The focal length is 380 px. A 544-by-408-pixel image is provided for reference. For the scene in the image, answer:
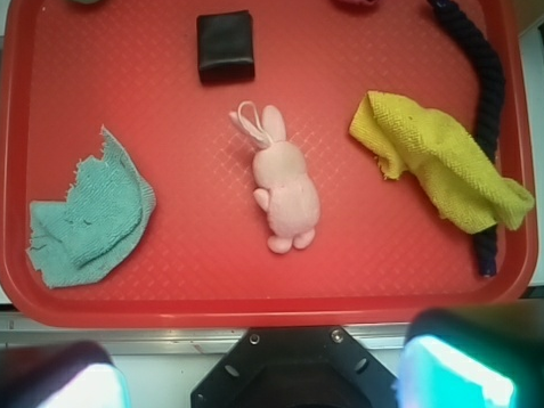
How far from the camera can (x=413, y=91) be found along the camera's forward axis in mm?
300

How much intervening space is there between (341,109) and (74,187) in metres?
0.209

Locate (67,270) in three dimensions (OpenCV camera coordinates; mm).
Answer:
(-150, 48, 267)

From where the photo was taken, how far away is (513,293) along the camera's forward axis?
26.9 centimetres

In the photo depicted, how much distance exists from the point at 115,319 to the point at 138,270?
3.9 cm

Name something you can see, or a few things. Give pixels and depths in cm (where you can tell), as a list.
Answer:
- small pink plush bunny (284, 186): 25.0 cm
- small matte black rectangular box (226, 46): 27.9 cm
- folded yellow towel (440, 162): 24.9 cm
- crumpled teal knit cloth (87, 214): 26.8 cm
- long dark blue braided rope (480, 66)

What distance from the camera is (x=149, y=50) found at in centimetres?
30.0

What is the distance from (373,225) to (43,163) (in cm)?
25.8

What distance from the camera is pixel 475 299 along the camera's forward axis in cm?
27.2

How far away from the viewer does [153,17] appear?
0.997 ft

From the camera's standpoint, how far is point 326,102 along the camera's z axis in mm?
297

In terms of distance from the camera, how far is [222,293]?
27.5 centimetres

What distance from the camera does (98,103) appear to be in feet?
0.963

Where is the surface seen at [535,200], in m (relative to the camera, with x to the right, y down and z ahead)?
(0.195, -0.004, 0.271)

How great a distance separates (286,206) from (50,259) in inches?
7.04
